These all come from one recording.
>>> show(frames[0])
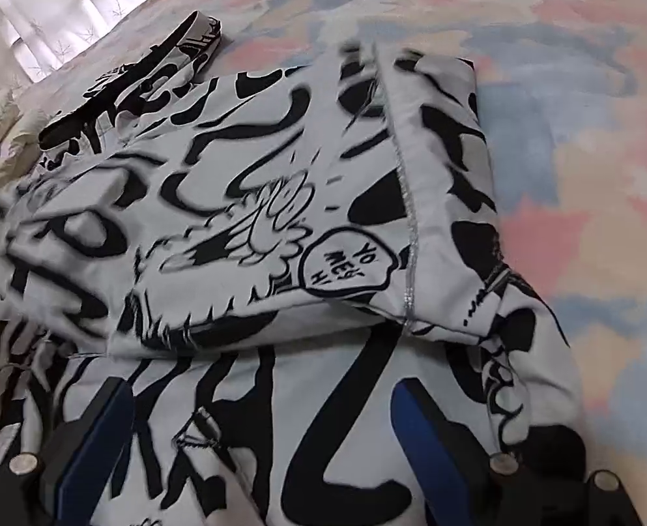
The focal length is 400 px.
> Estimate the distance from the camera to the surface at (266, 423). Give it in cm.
Around 14.7 cm.
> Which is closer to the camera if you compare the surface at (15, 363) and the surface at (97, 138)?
The surface at (15, 363).
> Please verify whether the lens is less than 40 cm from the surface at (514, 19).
Yep.
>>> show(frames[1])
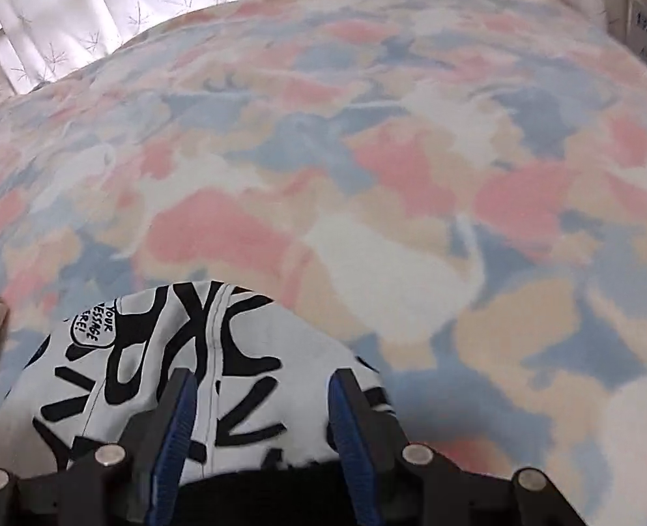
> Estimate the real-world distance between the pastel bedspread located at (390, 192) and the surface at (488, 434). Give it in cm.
Around 18.5 cm.
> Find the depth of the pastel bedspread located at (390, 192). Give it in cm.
Around 29.9 cm.
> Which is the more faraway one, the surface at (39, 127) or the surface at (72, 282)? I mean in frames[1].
The surface at (39, 127).
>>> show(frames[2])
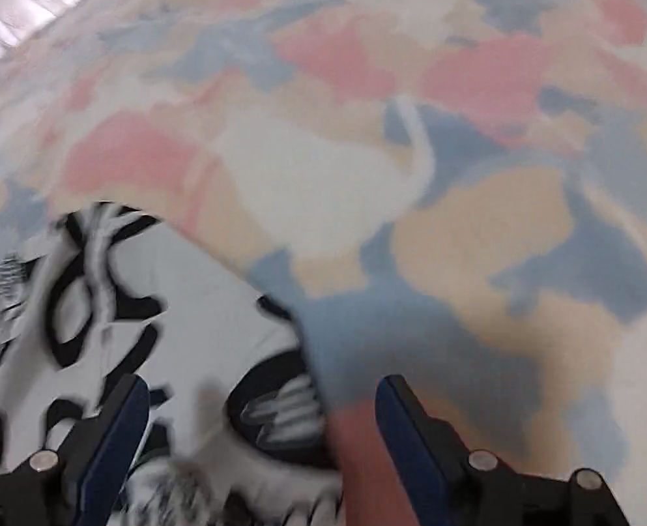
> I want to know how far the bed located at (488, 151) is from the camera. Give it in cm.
Around 18.4 cm.
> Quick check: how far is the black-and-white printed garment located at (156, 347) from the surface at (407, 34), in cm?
Around 25.0 cm.
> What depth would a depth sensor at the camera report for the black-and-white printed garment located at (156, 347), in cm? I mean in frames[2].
Around 17.0 cm.
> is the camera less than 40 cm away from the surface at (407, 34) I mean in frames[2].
Yep.
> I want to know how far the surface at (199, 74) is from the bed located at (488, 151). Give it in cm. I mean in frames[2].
Around 21.2 cm.
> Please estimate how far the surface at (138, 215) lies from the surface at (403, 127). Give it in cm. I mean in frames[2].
Around 15.5 cm.
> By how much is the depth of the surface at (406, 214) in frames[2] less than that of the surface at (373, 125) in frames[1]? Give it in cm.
17.4 cm.
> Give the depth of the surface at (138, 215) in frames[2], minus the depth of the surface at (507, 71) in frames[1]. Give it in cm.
-17.3 cm.
